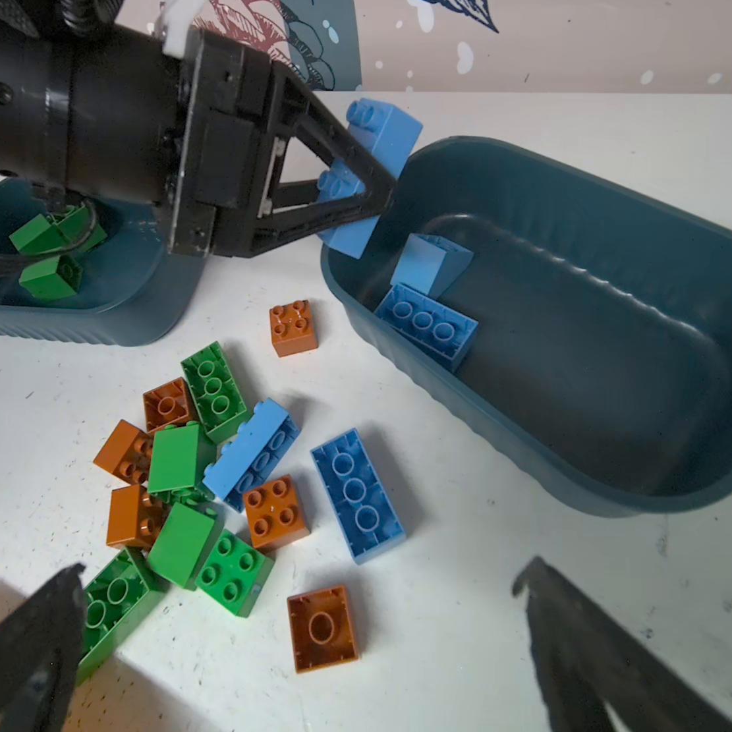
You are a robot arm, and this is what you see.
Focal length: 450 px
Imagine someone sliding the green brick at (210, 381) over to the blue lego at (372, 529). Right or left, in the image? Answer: Right
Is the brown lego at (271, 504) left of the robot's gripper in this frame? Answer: Yes
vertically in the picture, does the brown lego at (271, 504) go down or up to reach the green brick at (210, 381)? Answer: Up
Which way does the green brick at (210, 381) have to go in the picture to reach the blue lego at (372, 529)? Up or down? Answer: Down
